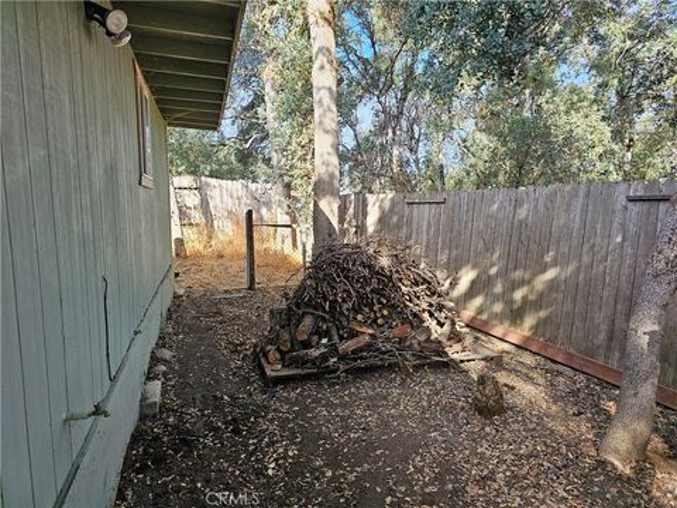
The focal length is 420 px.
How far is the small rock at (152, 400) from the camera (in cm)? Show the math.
Edges: (153, 380), (149, 416)
True span ≈ 25.5 cm
Span in pixels = √((153 - 149)² + (416 - 380)²) = 36 px
Depth = focal length · true span / span in pixels = 420 · 25.5 / 36 = 297.5 cm
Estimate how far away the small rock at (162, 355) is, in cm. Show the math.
Edges: (153, 351), (174, 355)
True span ≈ 20.0 cm
Span in pixels = √((174 - 153)² + (355 - 351)²) = 21 px
Depth = focal length · true span / span in pixels = 420 · 20.0 / 21 = 400.0 cm
